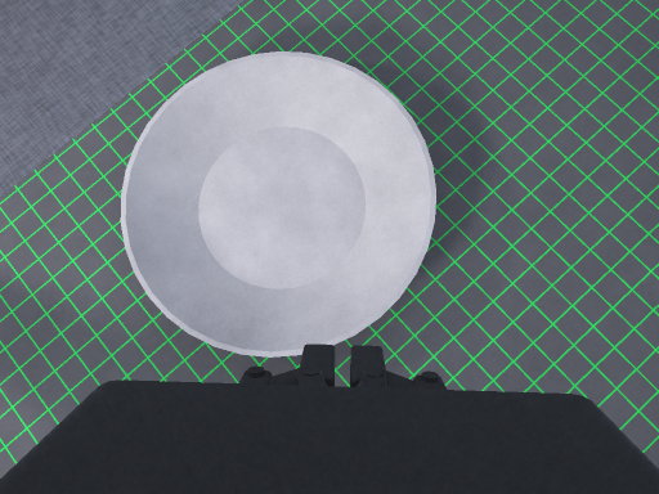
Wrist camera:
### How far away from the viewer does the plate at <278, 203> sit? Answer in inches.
12.4

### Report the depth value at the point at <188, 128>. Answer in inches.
12.4

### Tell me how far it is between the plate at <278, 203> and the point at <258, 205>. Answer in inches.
0.5

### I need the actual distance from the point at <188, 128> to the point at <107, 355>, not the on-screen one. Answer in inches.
5.6

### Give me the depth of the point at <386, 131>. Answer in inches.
12.0

